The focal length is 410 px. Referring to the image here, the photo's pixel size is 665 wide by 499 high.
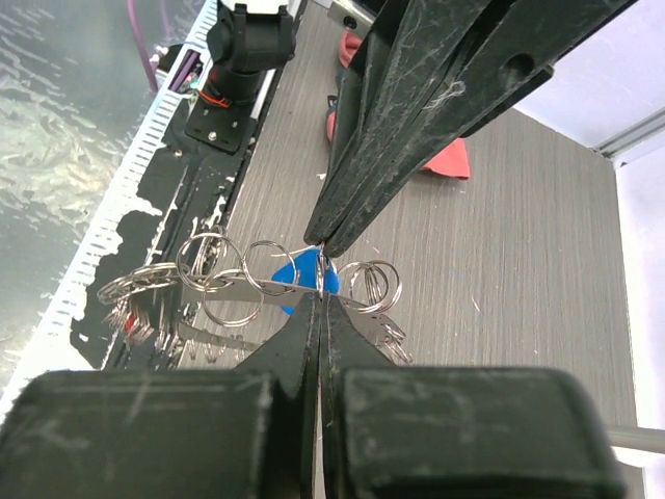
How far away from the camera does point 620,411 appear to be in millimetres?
637

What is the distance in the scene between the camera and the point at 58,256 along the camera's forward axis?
16.53 inches

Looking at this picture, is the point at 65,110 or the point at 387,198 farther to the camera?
the point at 65,110

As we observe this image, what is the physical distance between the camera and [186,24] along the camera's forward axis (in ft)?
1.865

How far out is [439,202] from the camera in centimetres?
63.9

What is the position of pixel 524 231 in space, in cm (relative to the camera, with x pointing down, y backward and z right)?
(-3.9, -68.7, 33.4)

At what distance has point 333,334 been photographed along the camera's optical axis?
10.2 centimetres

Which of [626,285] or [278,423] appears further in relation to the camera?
[626,285]

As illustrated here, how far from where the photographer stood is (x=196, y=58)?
55.9 centimetres

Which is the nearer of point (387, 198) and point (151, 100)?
point (387, 198)

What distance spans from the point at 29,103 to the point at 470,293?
61.2 centimetres

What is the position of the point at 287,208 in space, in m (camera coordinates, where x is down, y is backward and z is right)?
(-0.060, -0.537, -0.052)

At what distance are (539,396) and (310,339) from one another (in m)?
0.070

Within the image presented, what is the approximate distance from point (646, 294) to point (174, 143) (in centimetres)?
81.7

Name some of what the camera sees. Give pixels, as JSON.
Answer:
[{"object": "blue-headed key", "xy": [302, 270]}]

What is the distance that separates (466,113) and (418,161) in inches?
0.76

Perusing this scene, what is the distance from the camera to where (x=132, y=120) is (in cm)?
49.6

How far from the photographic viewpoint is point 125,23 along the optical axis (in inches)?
21.04
